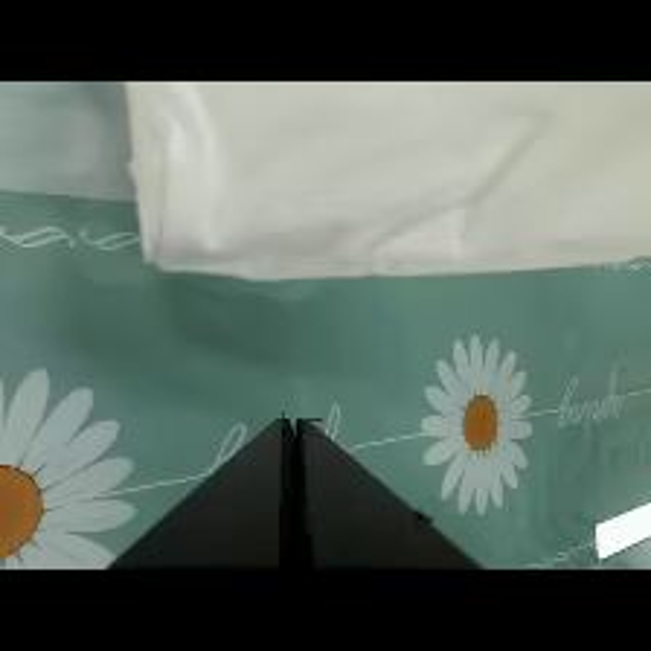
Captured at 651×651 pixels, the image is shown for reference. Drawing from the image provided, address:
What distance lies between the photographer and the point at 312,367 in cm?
38.7

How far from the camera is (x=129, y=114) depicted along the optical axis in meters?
0.325

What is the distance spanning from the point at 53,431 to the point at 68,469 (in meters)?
0.018

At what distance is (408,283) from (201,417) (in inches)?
6.50

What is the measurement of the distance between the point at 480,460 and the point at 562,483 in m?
0.101

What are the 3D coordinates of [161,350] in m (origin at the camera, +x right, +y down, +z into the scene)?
(-0.067, 0.006, 0.331)

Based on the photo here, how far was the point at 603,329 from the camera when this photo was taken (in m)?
0.575

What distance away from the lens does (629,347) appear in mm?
599

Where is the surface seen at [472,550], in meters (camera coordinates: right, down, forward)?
(0.112, 0.142, 0.462)

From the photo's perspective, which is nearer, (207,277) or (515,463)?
(207,277)

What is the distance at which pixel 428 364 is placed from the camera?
445mm

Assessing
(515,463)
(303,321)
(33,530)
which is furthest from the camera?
(515,463)

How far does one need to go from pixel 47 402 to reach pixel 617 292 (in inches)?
18.96

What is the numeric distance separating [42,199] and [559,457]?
16.22 inches

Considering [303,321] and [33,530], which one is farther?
[303,321]

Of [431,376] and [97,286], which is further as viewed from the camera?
[431,376]

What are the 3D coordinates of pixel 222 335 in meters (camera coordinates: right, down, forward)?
(-0.041, -0.001, 0.352)

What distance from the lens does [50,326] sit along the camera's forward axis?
29.9 centimetres

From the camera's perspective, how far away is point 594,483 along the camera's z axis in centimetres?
55.8

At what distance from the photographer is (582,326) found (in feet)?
1.822

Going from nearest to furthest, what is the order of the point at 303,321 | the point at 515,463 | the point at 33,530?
the point at 33,530, the point at 303,321, the point at 515,463

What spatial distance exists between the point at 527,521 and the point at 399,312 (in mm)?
193

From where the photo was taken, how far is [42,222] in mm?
299
